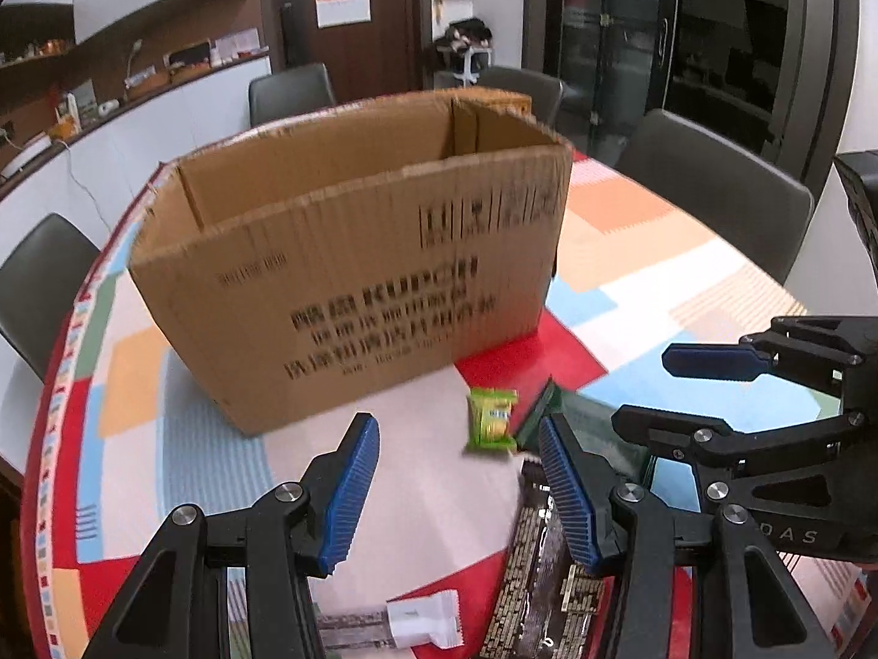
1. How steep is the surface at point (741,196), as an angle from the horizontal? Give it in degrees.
63°
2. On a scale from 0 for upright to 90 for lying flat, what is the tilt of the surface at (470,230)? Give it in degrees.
4°
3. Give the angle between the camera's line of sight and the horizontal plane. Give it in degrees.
46°
